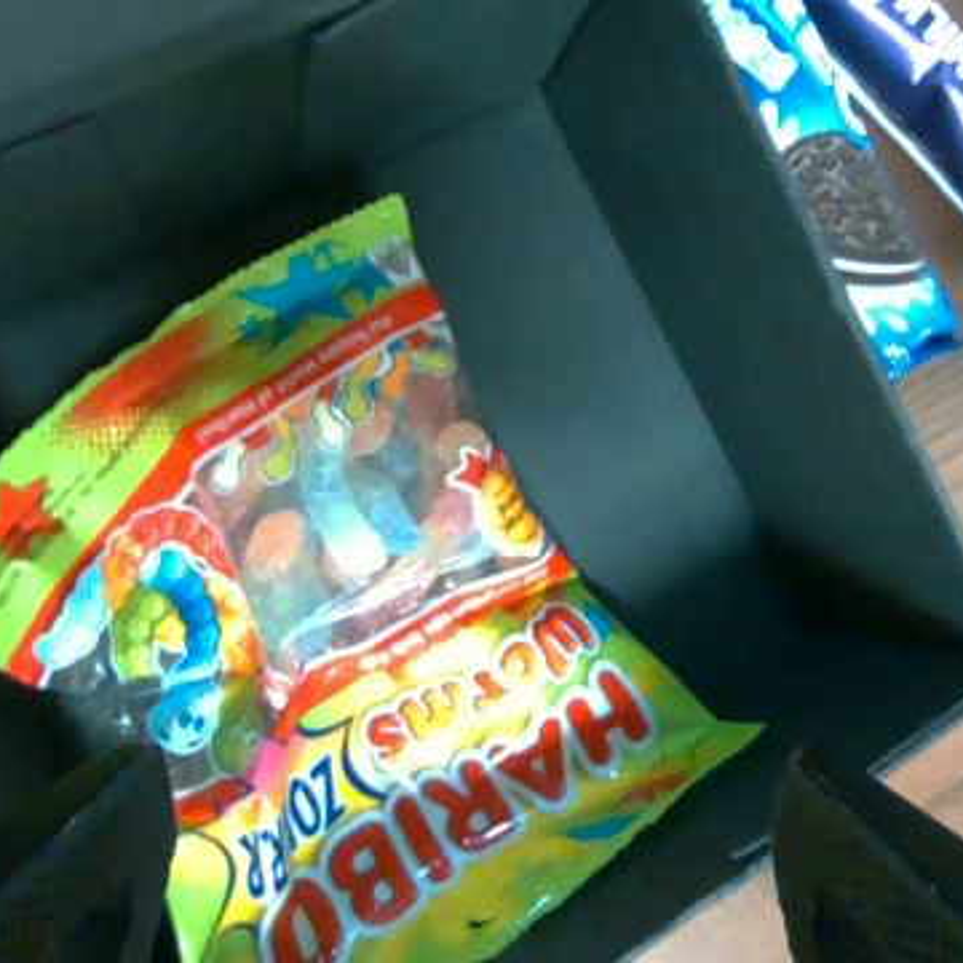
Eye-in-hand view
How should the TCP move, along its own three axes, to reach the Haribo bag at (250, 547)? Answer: 49 mm to the left, then 28 mm down, then 101 mm forward
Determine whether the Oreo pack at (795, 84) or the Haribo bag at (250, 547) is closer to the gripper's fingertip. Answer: The Haribo bag
